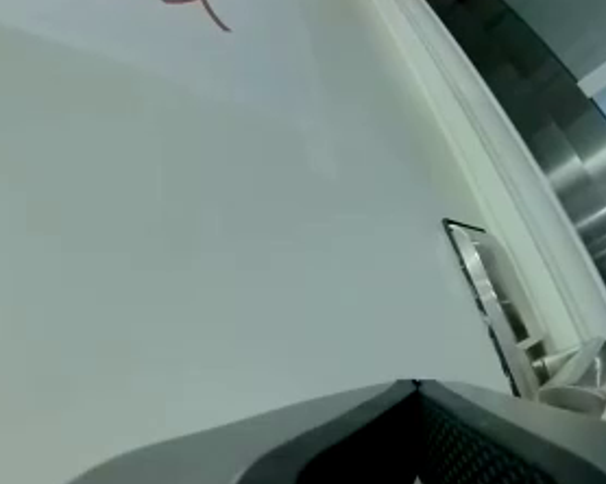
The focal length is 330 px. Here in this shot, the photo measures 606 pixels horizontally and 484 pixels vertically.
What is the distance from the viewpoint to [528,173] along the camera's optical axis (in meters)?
0.31

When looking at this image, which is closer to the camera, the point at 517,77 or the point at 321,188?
the point at 321,188

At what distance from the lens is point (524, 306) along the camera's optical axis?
213 millimetres

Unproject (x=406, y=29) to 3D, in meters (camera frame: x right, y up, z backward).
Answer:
(0.135, 0.318, -0.416)

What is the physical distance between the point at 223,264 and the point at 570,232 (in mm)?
358

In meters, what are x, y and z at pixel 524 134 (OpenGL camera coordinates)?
(0.423, 0.219, -0.523)

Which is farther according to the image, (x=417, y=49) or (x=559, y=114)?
(x=559, y=114)

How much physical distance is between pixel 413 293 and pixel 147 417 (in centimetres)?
12.9

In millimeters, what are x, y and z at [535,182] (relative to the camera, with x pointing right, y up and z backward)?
(262, 71, -308)

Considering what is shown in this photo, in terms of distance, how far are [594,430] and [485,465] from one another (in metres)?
0.03

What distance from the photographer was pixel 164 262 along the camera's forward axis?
105 millimetres

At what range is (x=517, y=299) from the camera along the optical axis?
21.3 cm

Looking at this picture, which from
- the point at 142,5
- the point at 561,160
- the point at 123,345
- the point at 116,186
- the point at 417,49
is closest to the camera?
the point at 123,345

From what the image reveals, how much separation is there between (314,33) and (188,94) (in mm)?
173

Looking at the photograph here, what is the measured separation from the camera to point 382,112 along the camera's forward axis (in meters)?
0.26

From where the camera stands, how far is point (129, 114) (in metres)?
0.12

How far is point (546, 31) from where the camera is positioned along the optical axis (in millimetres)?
599

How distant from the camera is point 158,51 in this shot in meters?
0.14

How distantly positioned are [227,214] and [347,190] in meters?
0.07

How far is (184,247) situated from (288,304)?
40 mm

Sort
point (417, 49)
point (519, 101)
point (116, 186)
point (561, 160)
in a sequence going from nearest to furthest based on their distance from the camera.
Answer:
point (116, 186), point (417, 49), point (561, 160), point (519, 101)

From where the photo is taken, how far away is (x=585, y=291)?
0.24 meters

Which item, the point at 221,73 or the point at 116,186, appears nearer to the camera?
the point at 116,186
